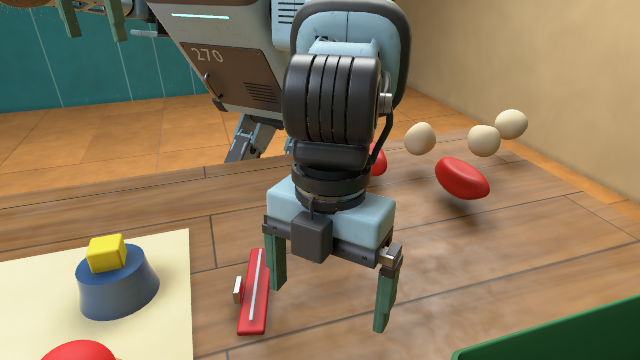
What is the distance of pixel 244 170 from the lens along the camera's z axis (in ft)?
2.466

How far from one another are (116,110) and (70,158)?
40.61 inches

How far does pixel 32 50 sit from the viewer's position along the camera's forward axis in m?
3.421

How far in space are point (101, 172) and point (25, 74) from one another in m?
1.800

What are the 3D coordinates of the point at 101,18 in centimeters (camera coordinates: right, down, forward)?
(-193.1, -142.7, 346.6)

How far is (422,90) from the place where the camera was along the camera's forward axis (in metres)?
3.935

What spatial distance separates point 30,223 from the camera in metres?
0.605

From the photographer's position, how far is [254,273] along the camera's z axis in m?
0.488

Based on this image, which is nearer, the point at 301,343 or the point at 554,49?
the point at 301,343

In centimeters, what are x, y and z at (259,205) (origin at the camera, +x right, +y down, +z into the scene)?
(-9.9, 4.2, 64.1)

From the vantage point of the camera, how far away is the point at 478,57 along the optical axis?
3.084m

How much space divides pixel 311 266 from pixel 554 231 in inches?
14.07

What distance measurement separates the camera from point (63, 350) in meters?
0.270

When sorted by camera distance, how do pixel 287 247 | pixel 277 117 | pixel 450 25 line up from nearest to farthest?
pixel 287 247, pixel 277 117, pixel 450 25

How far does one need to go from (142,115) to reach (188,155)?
3.524 feet

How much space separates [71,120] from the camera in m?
3.376

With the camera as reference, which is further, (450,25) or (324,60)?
(450,25)

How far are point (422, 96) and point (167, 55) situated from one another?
2.494 metres

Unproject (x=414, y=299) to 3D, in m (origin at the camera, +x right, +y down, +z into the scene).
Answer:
(0.110, 0.139, 0.457)

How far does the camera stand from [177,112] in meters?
3.520

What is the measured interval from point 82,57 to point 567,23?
3.828 m

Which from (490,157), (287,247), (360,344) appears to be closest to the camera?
(360,344)

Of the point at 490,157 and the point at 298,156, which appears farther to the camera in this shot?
the point at 490,157
